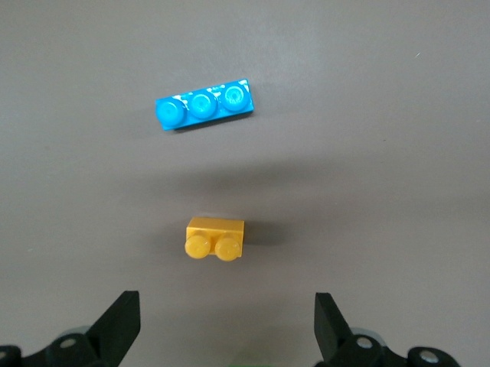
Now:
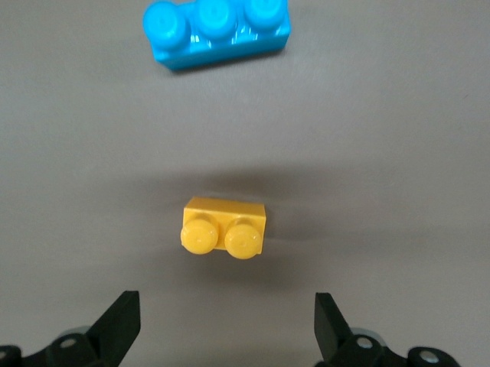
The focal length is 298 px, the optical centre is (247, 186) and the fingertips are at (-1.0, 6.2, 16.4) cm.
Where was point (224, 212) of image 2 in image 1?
[214, 229]
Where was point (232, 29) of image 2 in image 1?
[214, 112]
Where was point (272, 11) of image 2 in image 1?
[239, 101]
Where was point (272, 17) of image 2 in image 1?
[240, 104]
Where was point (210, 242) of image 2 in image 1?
[205, 250]
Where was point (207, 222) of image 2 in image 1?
[203, 236]
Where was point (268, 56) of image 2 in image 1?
[241, 118]
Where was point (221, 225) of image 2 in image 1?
[212, 238]
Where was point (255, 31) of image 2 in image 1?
[230, 112]
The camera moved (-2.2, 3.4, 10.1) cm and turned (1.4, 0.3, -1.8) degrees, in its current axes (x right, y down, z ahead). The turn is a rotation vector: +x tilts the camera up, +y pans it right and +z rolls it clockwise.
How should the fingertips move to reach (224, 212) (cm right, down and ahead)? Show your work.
Match in image 1: (214, 229)
Lens distortion: small
With the camera's turn undone = (214, 229) rotated by (-1.4, -0.3, 1.8) degrees = (211, 235)
Parallax in y = 235 - 212 = 23 px
Pixels from centre = 235 - 186 = 49 px
Depth = (focal length × move down - pixels from centre × move ahead) / parallax = (298 × 3.4 - 49 × 10.1) / 23 = (1013.2 - 494.9) / 23 = 518.3 / 23 = 22.5 cm
Right of the camera = (x - centre x) × depth / focal length = (224 - 247) × 22.5 / 298 = -1.7 cm
Down from the camera = (y - centre y) × depth / focal length = (212 - 186) × 22.5 / 298 = 2.0 cm
Offset = (right, down, depth) - fingertips = (-1.7, 2.0, 22.5) - (-1.0, 6.2, 16.4) = (-0.7, -4.2, 6.1) cm
Would the fingertips close on that exact spot? no
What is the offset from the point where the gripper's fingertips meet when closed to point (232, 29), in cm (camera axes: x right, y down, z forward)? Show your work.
Match in image 1: (214, 112)
Lens distortion: small
With the camera's turn undone = (214, 112) rotated by (-1.4, -0.3, 1.8) degrees = (215, 119)
Parallax in y = 119 - 29 = 90 px
Pixels from centre = 119 - 186 = -67 px
Depth = (focal length × move down - pixels from centre × move ahead) / parallax = (298 × 3.4 - (-67) × 10.1) / 90 = (1013.2 - (-676.7)) / 90 = 1689.9 / 90 = 18.8 cm
Right of the camera = (x - centre x) × depth / focal length = (232 - 247) × 18.8 / 298 = -0.9 cm
Down from the camera = (y - centre y) × depth / focal length = (29 - 186) × 18.8 / 298 = -9.9 cm
Offset = (right, down, depth) - fingertips = (-0.9, -9.9, 18.8) - (-1.0, 6.2, 16.4) = (0.1, -16.1, 2.4) cm
Would the fingertips close on that exact spot? no
